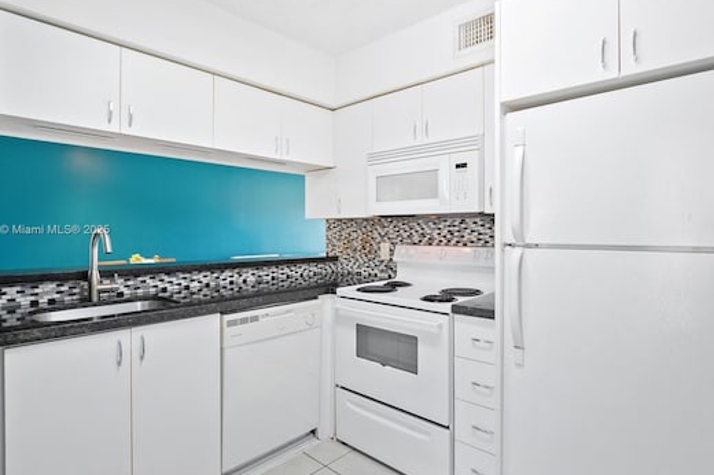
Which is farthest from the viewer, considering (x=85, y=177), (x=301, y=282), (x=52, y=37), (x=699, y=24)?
(x=301, y=282)

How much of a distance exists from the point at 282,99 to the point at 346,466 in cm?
225

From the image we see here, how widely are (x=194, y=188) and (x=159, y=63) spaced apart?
83cm

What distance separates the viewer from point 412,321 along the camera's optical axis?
2.02m

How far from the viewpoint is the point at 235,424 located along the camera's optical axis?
2.09m

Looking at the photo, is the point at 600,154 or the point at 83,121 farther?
the point at 83,121

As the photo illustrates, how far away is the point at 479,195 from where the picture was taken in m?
2.11

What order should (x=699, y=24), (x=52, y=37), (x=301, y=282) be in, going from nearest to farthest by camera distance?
(x=699, y=24) → (x=52, y=37) → (x=301, y=282)

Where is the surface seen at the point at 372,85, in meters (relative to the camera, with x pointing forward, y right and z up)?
(2.63, 0.11, 1.01)

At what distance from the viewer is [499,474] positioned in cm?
162

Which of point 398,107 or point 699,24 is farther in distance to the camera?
point 398,107

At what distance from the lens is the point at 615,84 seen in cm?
140

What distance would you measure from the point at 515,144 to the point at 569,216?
35 centimetres

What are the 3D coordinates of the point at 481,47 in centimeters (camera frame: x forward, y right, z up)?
(209, 67, 103)

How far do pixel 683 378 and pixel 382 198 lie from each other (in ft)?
5.73

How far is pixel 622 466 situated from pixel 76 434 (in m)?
2.00

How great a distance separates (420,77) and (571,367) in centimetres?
177

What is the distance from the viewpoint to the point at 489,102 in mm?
2079

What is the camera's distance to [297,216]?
3234mm

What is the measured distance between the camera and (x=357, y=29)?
2481 mm

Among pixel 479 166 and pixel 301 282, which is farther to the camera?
pixel 301 282

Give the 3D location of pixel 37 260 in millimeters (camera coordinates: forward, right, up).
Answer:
(2086, -1614, -113)

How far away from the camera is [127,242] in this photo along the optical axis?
2.35 metres
